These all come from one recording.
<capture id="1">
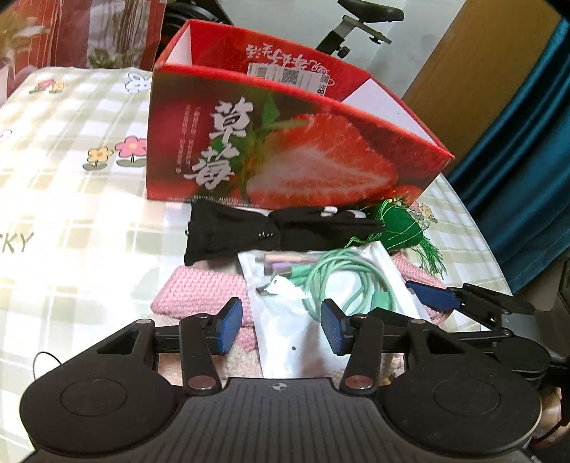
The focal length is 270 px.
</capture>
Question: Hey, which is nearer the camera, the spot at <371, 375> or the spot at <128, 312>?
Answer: It looks like the spot at <371, 375> is nearer.

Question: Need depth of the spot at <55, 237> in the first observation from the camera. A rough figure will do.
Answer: Depth: 167mm.

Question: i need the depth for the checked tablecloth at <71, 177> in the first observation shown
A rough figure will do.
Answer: Somewhere near 203mm.

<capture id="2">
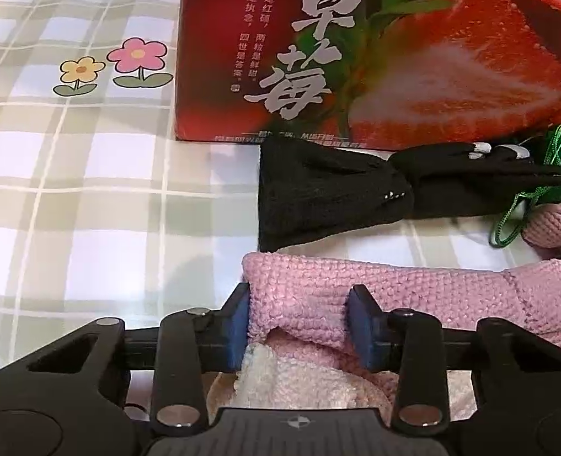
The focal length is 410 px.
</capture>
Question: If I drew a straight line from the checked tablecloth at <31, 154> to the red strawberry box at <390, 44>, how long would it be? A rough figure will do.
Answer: I'd say 193mm.

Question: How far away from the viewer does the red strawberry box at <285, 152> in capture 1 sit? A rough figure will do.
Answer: Somewhere near 212mm.

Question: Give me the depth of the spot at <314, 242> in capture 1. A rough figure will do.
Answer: Estimated at 236mm.

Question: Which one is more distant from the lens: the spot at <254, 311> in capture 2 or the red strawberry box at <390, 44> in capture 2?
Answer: I think the red strawberry box at <390, 44> in capture 2.

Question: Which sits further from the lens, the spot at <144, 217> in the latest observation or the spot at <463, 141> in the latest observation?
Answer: The more distant is the spot at <463, 141> in the latest observation.

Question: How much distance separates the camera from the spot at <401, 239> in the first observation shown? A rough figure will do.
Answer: Approximately 274mm.

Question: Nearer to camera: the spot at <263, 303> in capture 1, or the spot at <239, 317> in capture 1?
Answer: the spot at <239, 317> in capture 1

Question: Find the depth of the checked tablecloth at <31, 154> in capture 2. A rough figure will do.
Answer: I'd estimate 191mm.

